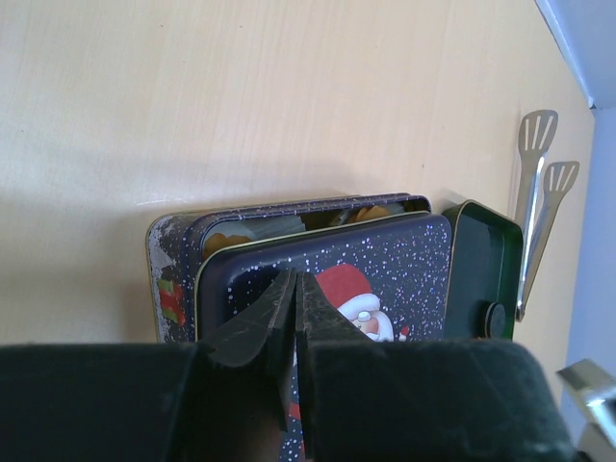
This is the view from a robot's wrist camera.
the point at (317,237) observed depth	0.161m
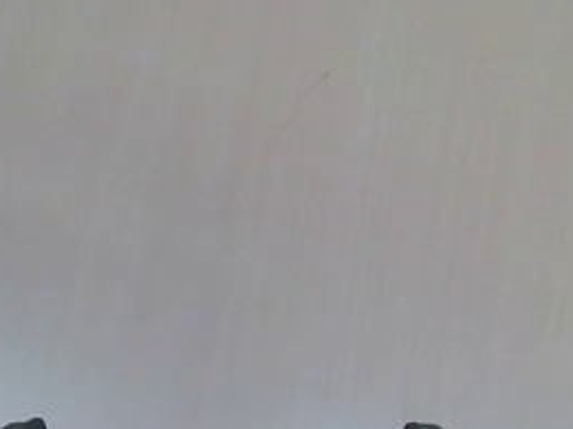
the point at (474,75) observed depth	0.407m
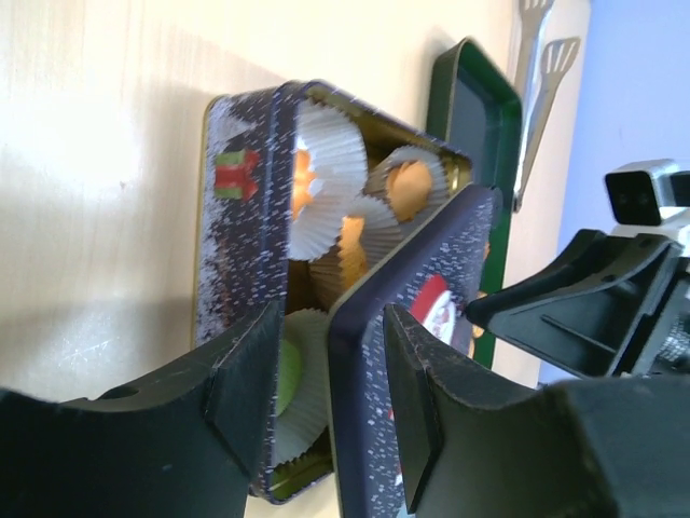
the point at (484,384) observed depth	0.076m
